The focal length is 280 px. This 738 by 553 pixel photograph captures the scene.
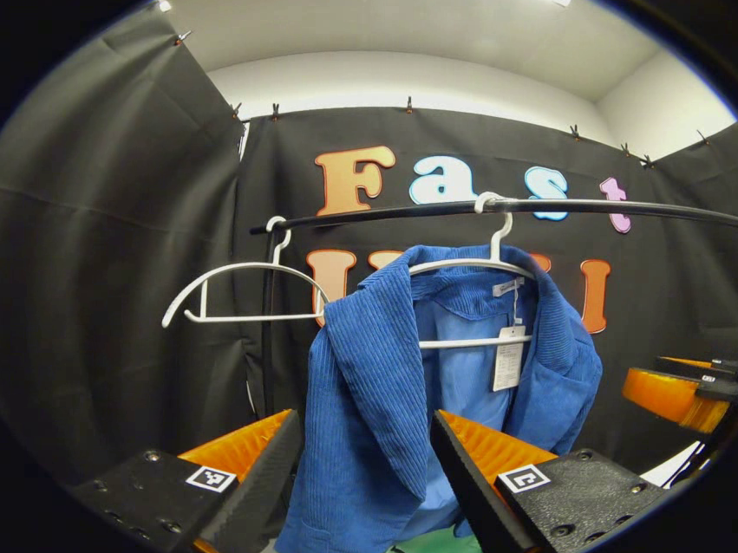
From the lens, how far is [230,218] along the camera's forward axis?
33.13 inches

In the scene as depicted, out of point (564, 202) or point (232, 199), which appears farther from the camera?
point (232, 199)

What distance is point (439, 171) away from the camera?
0.853 m

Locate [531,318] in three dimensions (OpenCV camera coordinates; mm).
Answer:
(201, 59, 298)

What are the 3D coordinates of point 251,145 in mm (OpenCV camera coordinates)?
(-467, -596, 921)

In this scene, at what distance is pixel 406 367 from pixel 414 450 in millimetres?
80

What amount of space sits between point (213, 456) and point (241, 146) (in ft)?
3.831

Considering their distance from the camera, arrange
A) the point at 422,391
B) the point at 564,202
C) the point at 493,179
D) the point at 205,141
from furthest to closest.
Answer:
1. the point at 493,179
2. the point at 205,141
3. the point at 564,202
4. the point at 422,391

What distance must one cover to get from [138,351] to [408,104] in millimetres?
1296

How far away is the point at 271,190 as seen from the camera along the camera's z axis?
0.897 metres

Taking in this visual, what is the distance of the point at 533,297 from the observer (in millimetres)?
298

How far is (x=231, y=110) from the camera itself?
2.535 ft

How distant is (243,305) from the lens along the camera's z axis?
811mm

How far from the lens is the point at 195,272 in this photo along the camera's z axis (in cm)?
66.1

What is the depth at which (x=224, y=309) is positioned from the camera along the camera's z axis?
751 millimetres

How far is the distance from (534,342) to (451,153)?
82.2 centimetres

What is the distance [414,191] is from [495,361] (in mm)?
702

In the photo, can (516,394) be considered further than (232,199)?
No

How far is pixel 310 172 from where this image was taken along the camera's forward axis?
35.13 inches

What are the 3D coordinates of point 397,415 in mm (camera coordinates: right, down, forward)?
(21, 116, 180)

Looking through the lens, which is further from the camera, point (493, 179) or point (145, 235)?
point (493, 179)

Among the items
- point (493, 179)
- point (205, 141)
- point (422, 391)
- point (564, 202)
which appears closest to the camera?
point (422, 391)

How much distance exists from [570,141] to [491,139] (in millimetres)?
400
